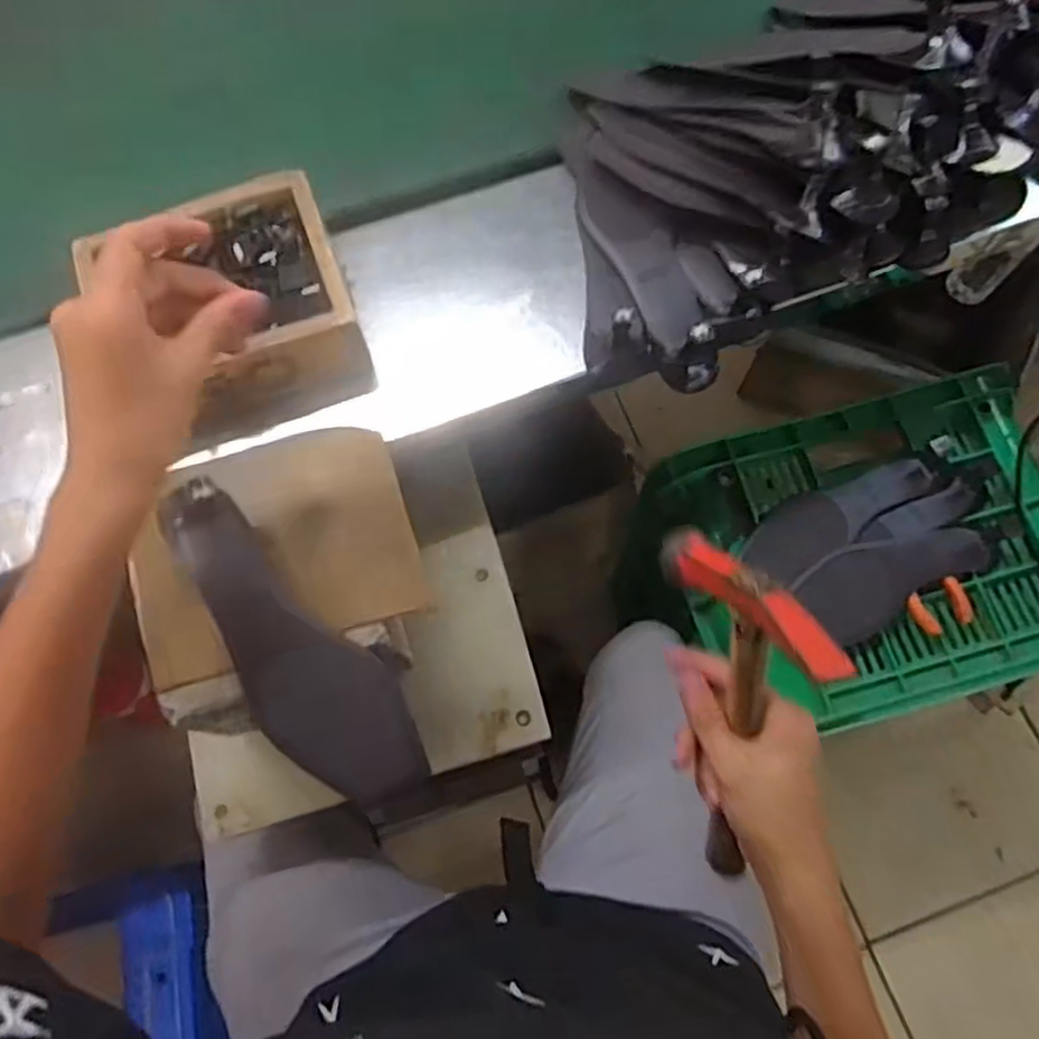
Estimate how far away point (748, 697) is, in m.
0.449
